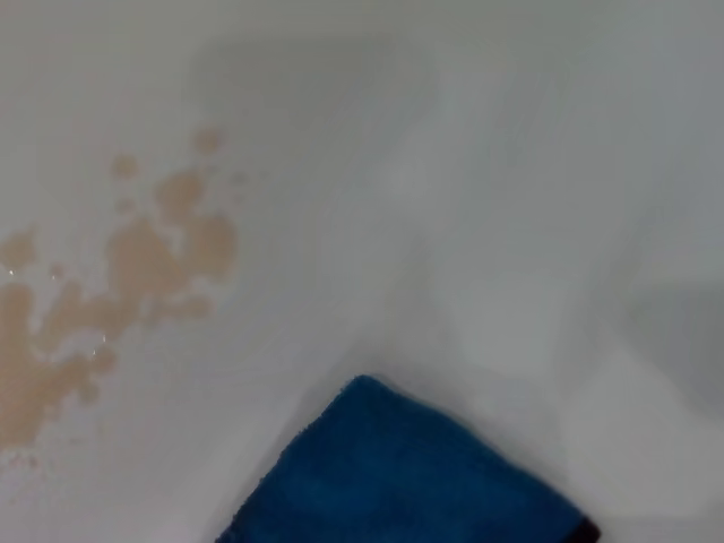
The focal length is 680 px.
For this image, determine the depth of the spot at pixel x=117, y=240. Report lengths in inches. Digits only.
11.8
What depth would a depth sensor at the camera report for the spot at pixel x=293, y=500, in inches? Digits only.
10.3
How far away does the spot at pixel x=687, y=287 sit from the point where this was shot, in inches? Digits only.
11.0
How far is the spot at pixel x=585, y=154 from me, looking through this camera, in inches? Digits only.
11.8
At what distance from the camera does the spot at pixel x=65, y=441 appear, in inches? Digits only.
10.9
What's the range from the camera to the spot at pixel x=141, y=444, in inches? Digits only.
10.8
